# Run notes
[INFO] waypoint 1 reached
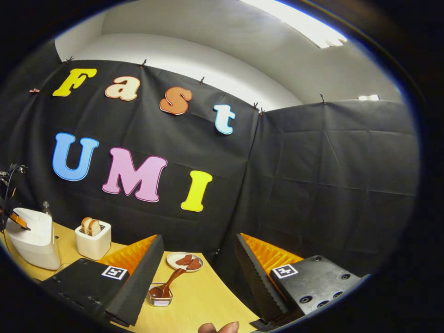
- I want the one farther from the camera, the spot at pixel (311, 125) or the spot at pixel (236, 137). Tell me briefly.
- Probably the spot at pixel (236, 137).
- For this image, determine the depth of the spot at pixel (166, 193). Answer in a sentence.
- Its depth is about 86.2 cm.
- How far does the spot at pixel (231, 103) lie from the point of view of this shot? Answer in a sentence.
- I'd say 121.0 cm.
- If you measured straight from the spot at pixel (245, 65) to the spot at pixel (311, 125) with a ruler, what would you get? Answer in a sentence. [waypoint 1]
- It comes to 165.7 cm.
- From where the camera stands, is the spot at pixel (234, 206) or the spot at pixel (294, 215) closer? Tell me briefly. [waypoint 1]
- Looks like the spot at pixel (294, 215).
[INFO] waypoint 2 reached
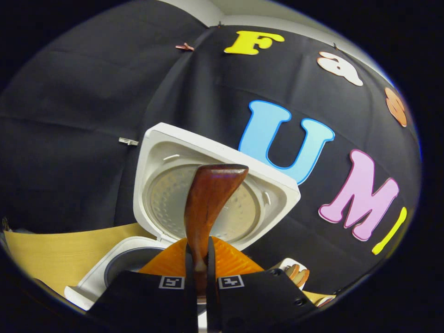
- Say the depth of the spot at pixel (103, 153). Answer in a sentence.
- The spot at pixel (103, 153) sits about 62.1 cm away.
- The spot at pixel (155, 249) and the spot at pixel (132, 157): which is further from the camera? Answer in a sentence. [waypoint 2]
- It's the spot at pixel (132, 157).
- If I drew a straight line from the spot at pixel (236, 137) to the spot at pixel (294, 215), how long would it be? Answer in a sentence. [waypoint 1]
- That's roughly 79.2 cm.
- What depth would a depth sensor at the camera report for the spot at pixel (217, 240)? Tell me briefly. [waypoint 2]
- 11.7 cm, roughly.
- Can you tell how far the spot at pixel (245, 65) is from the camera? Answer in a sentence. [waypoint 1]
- I'd estimate 176.3 cm.
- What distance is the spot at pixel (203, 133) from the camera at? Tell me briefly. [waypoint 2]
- Roughly 55.6 cm from the viewpoint.
